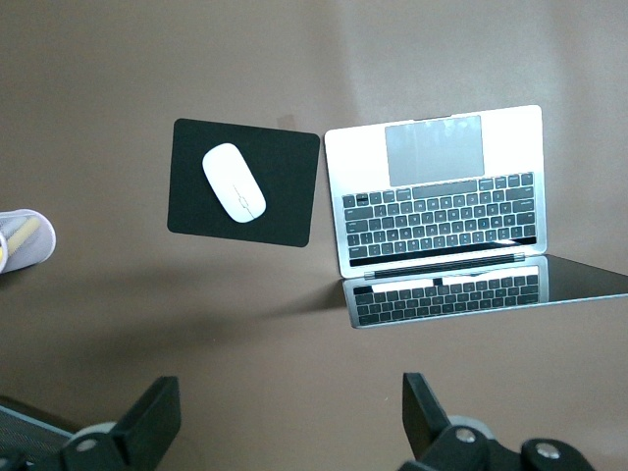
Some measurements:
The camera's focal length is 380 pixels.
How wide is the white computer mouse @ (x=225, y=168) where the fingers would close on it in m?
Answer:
0.055 metres
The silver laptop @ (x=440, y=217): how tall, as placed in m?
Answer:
0.183 metres
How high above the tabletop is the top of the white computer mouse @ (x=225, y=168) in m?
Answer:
0.027 metres
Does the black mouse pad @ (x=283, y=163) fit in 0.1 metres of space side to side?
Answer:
No
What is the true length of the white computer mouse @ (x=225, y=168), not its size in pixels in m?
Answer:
0.110 metres
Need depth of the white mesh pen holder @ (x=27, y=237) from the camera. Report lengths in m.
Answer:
0.510 metres
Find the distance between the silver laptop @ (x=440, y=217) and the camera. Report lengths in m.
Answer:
0.540 metres
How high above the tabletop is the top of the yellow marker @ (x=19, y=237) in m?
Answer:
0.075 metres
